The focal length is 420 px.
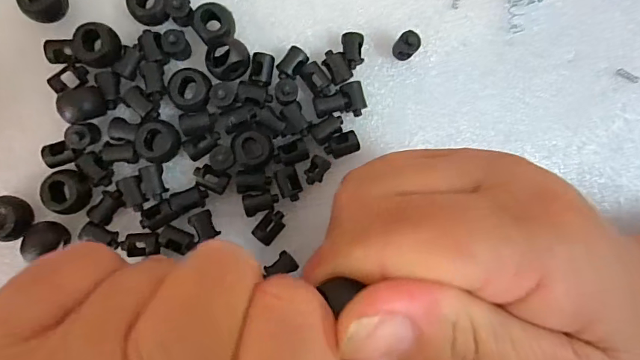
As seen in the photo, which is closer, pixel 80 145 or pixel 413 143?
pixel 80 145

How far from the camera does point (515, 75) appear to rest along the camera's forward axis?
196 mm

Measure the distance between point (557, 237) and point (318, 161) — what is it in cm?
10.5

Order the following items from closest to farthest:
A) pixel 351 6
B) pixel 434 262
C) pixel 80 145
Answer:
pixel 434 262 < pixel 80 145 < pixel 351 6

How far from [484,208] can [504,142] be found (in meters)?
0.110

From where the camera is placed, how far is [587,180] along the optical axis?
20.0 cm

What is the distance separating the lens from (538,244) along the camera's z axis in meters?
0.095

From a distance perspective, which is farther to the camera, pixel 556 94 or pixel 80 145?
pixel 556 94

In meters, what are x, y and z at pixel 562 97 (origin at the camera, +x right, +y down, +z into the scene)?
(0.113, -0.039, 0.197)

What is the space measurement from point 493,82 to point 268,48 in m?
0.104

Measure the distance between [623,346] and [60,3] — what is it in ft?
0.731

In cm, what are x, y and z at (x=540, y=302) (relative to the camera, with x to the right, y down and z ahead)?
(5.0, 2.8, 9.6)

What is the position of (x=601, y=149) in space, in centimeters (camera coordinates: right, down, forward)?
(13.4, -1.4, 20.0)

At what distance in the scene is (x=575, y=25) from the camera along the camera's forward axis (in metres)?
0.199

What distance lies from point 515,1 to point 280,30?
0.356 feet

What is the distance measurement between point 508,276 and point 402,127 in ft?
0.353

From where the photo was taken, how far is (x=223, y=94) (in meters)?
0.171

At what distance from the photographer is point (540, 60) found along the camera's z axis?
0.648 feet

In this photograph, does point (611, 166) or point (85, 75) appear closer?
point (85, 75)

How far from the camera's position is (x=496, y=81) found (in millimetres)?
196

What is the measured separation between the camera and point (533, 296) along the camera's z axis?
0.096m

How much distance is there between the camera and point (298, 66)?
0.587 feet

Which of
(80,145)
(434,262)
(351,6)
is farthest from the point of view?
(351,6)
